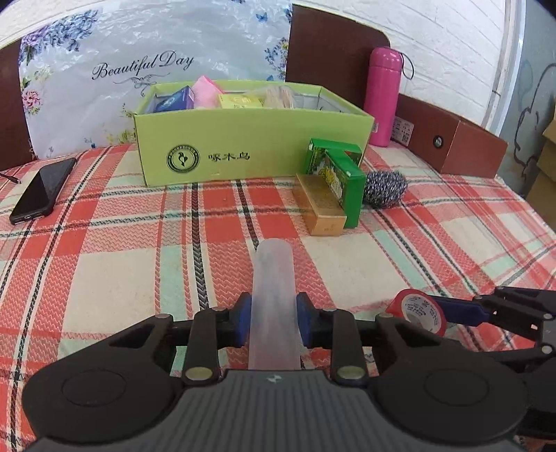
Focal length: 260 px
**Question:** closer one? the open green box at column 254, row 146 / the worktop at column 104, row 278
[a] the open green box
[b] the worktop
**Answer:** b

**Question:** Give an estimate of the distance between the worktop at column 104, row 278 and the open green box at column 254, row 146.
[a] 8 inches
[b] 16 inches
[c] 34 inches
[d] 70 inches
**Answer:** a

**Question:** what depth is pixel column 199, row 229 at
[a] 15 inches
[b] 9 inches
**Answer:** b

